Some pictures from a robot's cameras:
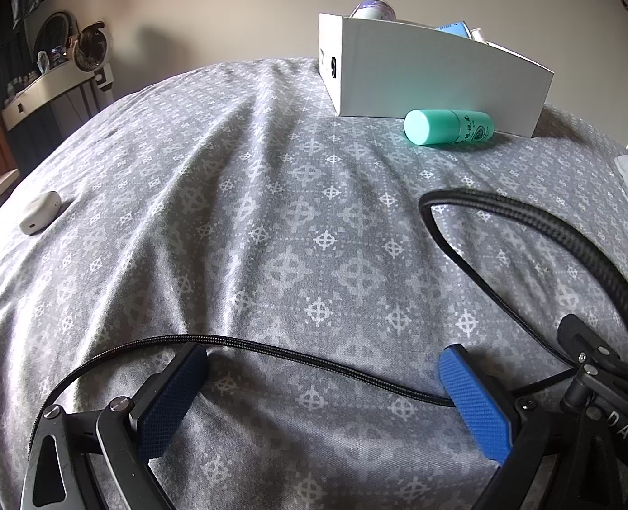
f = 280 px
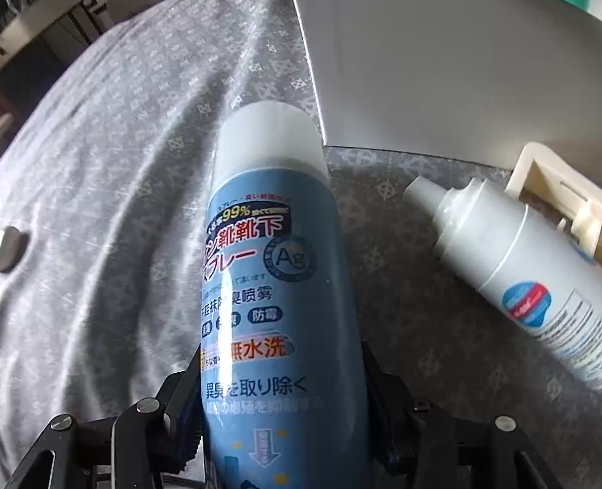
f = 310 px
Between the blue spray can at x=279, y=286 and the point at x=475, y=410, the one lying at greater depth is the point at x=475, y=410.
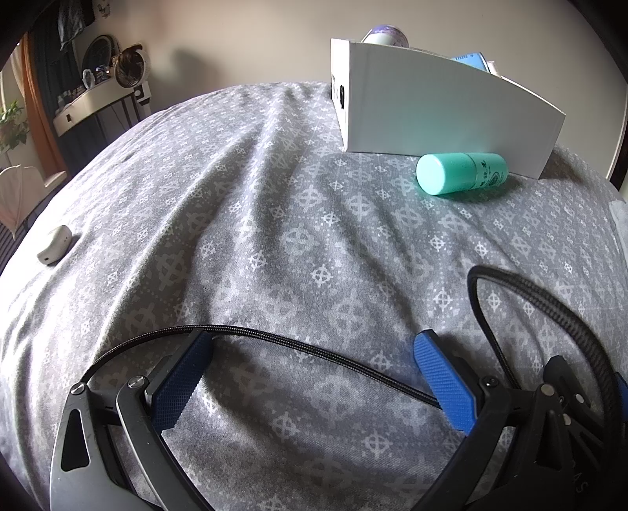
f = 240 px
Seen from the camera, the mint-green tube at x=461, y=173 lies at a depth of 0.15 meters.
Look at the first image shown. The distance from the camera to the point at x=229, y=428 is 0.10 meters.
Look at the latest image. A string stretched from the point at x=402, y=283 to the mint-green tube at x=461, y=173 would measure 0.10 meters.
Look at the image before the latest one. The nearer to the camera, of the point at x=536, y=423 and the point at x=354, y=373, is the point at x=354, y=373.
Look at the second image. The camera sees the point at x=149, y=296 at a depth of 0.17 meters.
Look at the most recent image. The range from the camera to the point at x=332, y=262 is 0.14 meters.
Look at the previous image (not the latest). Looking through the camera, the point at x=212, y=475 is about 0.07 meters away.
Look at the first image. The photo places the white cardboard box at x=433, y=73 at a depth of 0.21 meters.
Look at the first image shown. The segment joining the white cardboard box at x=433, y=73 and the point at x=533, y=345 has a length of 0.24 meters.
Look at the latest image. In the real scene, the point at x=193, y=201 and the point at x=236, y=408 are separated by 0.14 meters, point to point.
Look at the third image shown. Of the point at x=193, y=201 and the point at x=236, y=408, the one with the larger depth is the point at x=193, y=201.
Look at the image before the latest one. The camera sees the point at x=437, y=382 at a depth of 0.12 meters.
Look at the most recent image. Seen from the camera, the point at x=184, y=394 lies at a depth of 0.07 meters.
